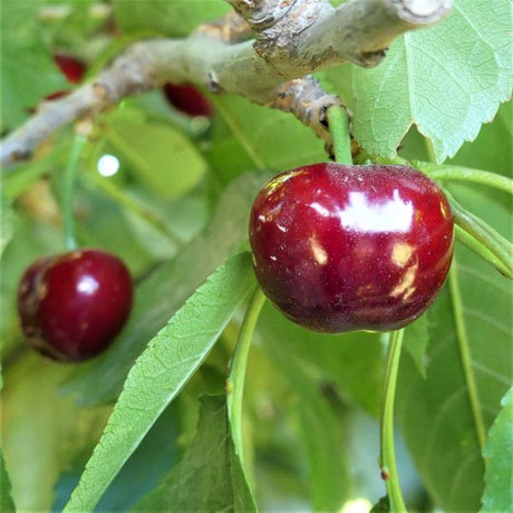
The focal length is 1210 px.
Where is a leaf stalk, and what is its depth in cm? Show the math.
Position in the image: (240, 369)
Endpoints: (242, 465), (258, 287)
Size in pixels = sqrt((258 - 242)^2 + (465 - 287)^2) = 179 px
Physical size: about 2.4 cm
Distance from the camera = focal length * physical size / size in pixels = 1210 * 2.4 / 179 = 16.2 cm
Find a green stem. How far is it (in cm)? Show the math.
Position in the image: (466, 352)
Endpoints: (453, 261), (482, 451)
Size in pixels = sqrt((482 - 453)^2 + (451 - 261)^2) = 192 px
Physical size: about 3.2 cm
Distance from the camera = focal length * physical size / size in pixels = 1210 * 3.2 / 192 = 20.2 cm
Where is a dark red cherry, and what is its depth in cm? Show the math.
Position in the image: (350, 244)
Endpoints: (250, 240), (451, 247)
Size in pixels = sqrt((451 - 250)^2 + (247 - 240)^2) = 201 px
Physical size: about 2.4 cm
Distance from the camera = focal length * physical size / size in pixels = 1210 * 2.4 / 201 = 14.4 cm
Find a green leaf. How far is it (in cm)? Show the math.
Position in the image: (168, 292)
Endpoints: (79, 402), (264, 174)
Size in pixels = sqrt((264 - 79)^2 + (402 - 174)^2) = 294 px
Physical size: about 4.7 cm
Distance from the camera = focal length * physical size / size in pixels = 1210 * 4.7 / 294 = 19.3 cm
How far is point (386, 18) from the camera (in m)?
0.125
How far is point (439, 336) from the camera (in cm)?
20.3
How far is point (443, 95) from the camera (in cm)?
15.7
